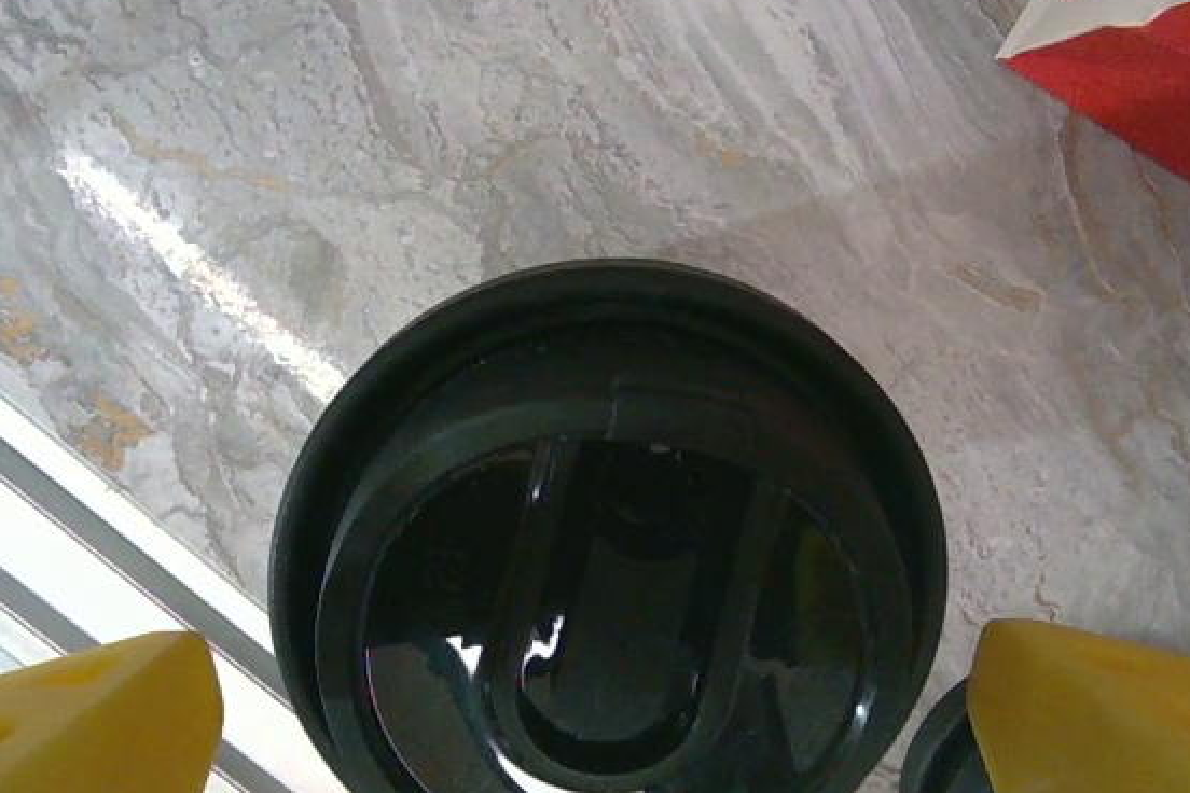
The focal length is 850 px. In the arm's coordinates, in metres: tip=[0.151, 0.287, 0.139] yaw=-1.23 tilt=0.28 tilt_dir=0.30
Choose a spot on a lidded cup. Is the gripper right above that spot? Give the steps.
Lidded cup: pixel (606, 585)
Going straight down, the gripper lands at: (596, 655)
Gap right in the picture ≈ 0.001 m
Gap up in the picture ≈ 0.009 m
Picture right, in the arm's axes = (cos(yaw), sin(yaw)) = (cos(-1.23), sin(-1.23)) = (0.334, -0.942)
Picture up, in the arm's axes = (-sin(yaw), cos(yaw)) = (0.942, 0.334)
Move = gap right × picture right + gap up × picture up = 0.001 × (0.334, -0.942) + 0.009 × (0.942, 0.334) = (0.009, 0.002) m
Goal = tip + move = (0.151, 0.287) + (0.009, 0.002) = (0.160, 0.289) m
Length of the move = √(0.009² + 0.002²) = 0.009 m
Lined up (within 0.02 m)? 0.009 < 0.02, so yes
